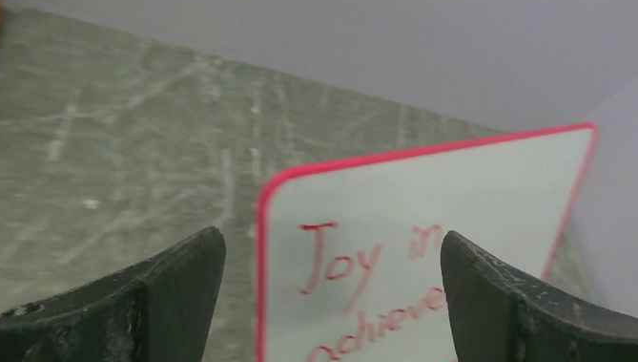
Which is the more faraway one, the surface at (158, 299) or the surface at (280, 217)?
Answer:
The surface at (280, 217), by depth.
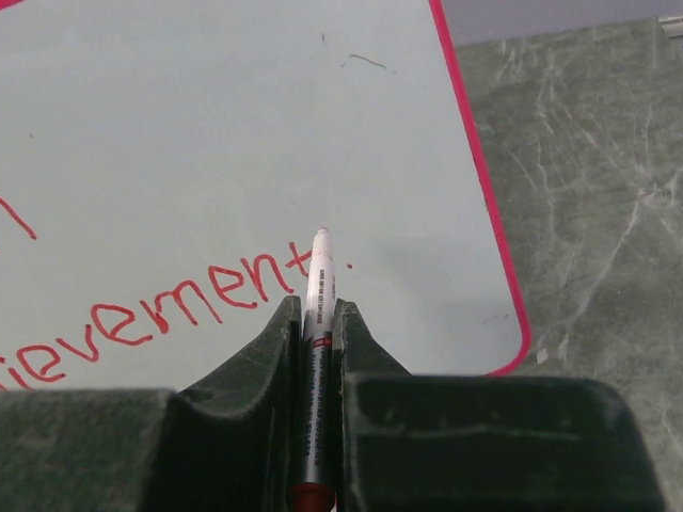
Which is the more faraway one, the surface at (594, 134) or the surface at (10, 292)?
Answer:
The surface at (594, 134), by depth.
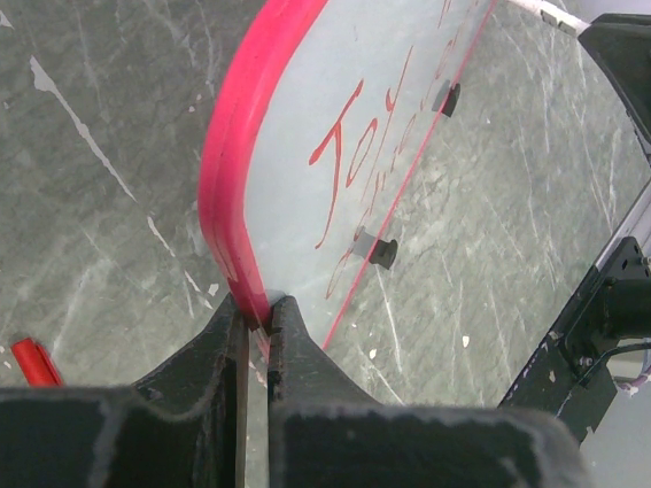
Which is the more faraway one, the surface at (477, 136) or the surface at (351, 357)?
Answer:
The surface at (477, 136), by depth.
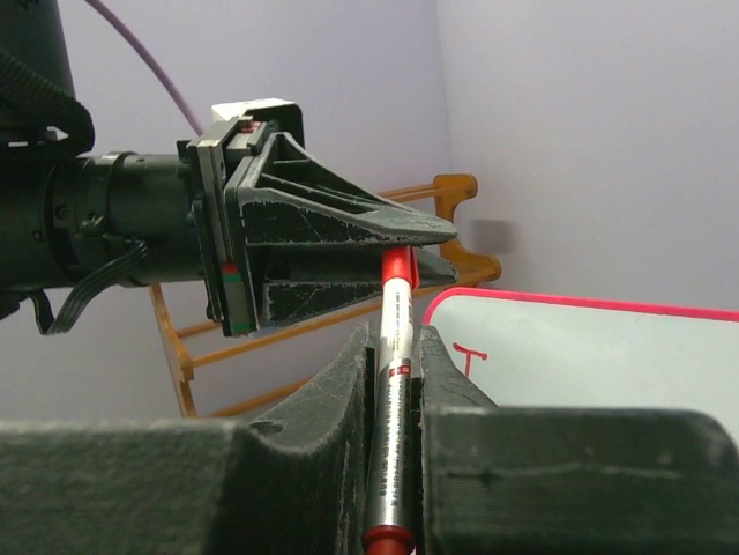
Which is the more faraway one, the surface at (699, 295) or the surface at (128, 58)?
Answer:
The surface at (128, 58), by depth.
